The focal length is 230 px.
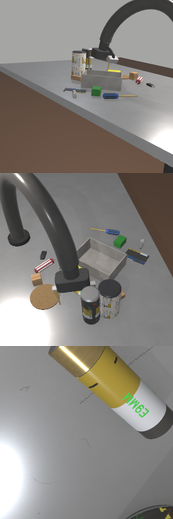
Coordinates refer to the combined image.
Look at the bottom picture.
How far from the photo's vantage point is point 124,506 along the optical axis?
127mm

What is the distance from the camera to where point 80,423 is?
9.7cm

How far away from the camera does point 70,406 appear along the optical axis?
9.2cm

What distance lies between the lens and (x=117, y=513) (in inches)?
5.07

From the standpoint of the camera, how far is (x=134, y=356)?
8.7cm

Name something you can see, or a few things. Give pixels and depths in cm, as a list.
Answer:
- battery [112, 381]: 7.5 cm

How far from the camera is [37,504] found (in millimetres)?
116

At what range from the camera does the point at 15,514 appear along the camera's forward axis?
4.60 inches

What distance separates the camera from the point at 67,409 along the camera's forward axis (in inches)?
3.65
